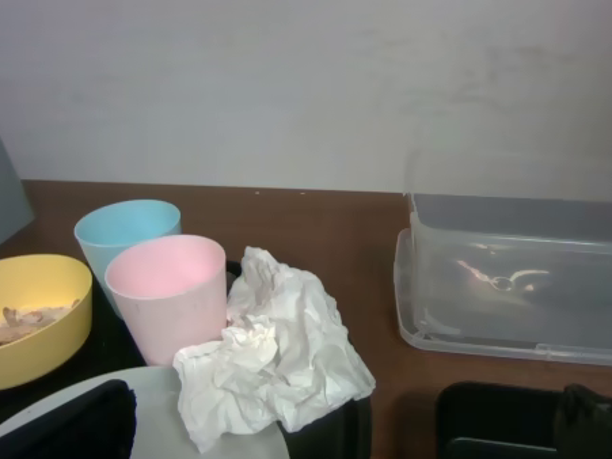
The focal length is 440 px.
**Would the yellow bowl near (34, 280) be in the half of this photo touching the neighbouring image if the neighbour went on the left?**
yes

**Do you agree or disagree: the gripper isn't to the left of the light-blue cup near (133, 222) in the wrist camera image.**
agree

